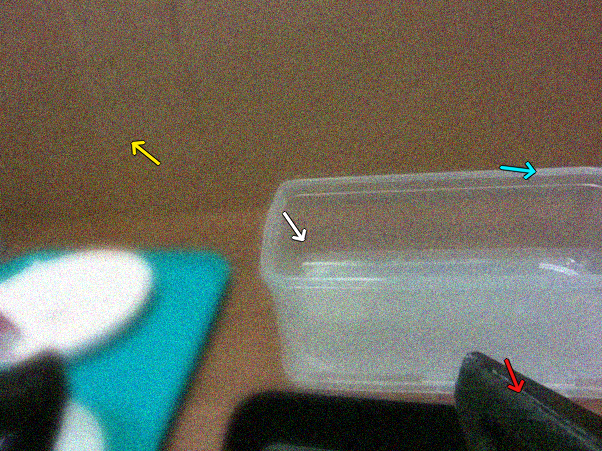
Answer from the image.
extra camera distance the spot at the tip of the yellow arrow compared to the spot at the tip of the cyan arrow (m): 0.167
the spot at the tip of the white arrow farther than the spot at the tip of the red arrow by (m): 0.374
